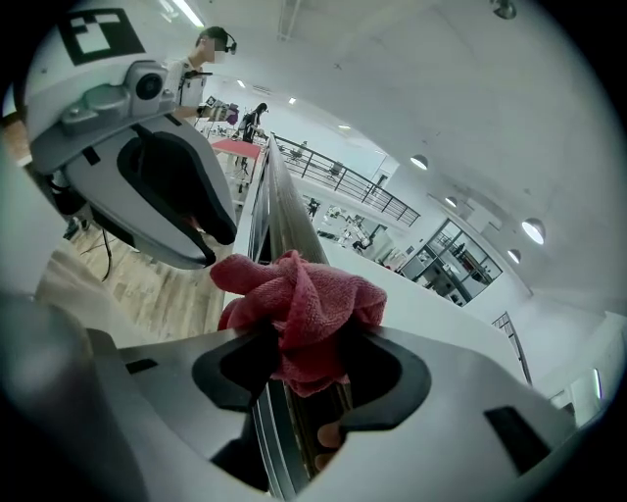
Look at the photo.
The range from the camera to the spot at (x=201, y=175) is 0.09 meters.
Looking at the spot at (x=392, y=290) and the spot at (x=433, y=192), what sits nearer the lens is the spot at (x=392, y=290).
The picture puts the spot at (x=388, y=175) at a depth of 5.23 meters.
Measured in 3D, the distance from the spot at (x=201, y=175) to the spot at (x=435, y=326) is 1.82 meters.
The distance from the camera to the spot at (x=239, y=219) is 1.89 meters.
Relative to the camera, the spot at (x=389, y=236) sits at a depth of 7.94 meters.
